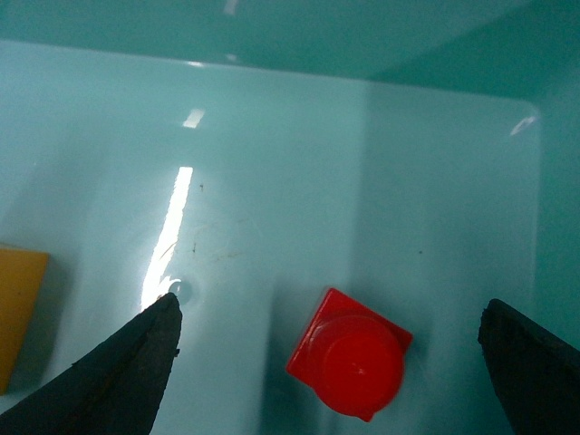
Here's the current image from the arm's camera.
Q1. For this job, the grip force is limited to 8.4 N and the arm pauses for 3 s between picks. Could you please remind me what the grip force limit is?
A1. 8.4 N

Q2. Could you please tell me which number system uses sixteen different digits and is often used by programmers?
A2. Hexadecimal

Q3. For the hand to aim right at the red block @ [349, 366], up or down according to its camera? Reply in plain English.
A3. To aim directly at the red block @ [349, 366], the end effector must shift, in its own camera frame, down.

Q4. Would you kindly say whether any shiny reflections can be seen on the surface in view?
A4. Yes, there are bright white reflections on the surface.

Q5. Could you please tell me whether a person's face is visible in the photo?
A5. No, there isn't.

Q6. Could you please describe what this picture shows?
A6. Two dark gripper fingers reach into a pale teal container holding a red block, with part of an orange-yellow object at the left edge.

